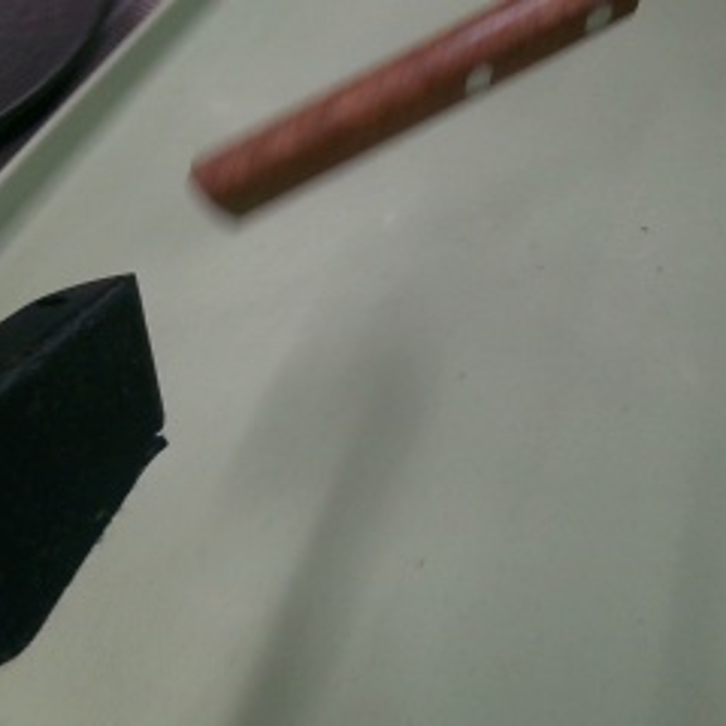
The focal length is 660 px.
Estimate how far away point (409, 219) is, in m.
0.218
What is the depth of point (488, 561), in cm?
17.6
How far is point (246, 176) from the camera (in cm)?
12.8
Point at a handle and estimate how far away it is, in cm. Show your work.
Location: (400, 101)
Endpoints: (396, 57), (428, 118)
Span in pixels = √((428 - 396)² + (118 - 57)²) = 69 px
Physical span ≈ 1.3 cm
Depth = focal length · physical span / span in pixels = 660 · 1.3 / 69 = 12.4 cm
